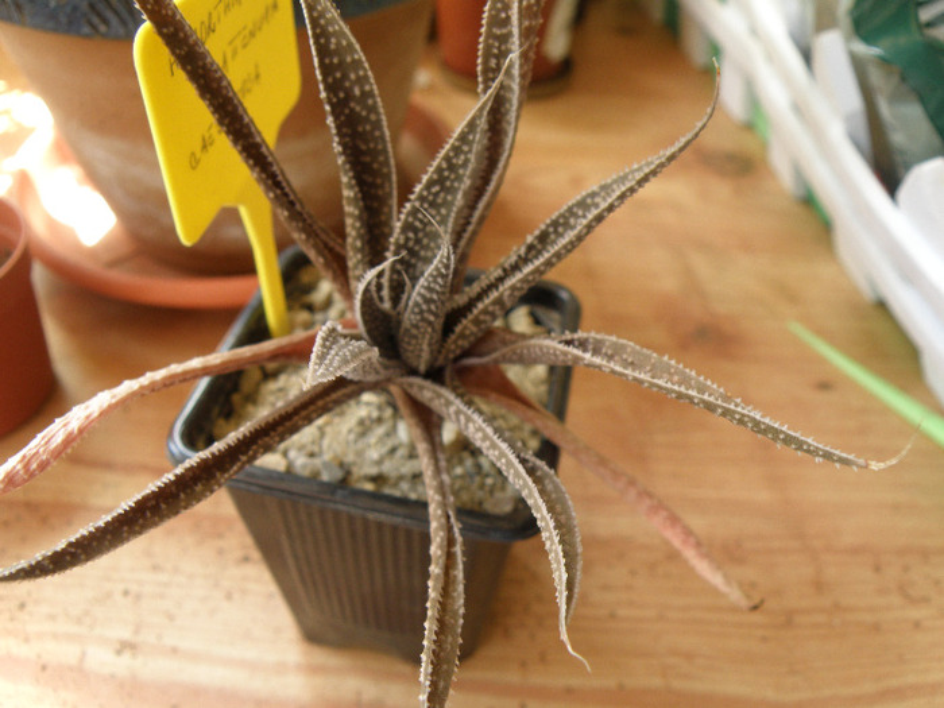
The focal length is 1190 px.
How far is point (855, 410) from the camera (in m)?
0.31
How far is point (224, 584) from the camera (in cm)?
27.2
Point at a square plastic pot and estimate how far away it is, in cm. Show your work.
Position in the image: (362, 527)
Edge pixels: (171, 459), (507, 552)
Apparent size = √((507 − 171)² + (552 − 459)²) = 349 px
True size ≈ 7.1 cm
Depth = focal length × true size / apparent size = 1190 × 7.1 / 349 = 24.2 cm
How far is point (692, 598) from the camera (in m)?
0.27
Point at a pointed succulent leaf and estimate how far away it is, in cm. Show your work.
Position in the image: (658, 382)
Edge pixels: (472, 358), (885, 463)
Apparent size = √((885 − 472)² + (463 − 358)²) = 426 px
True size ≈ 7.3 cm
Depth = focal length × true size / apparent size = 1190 × 7.3 / 426 = 20.4 cm
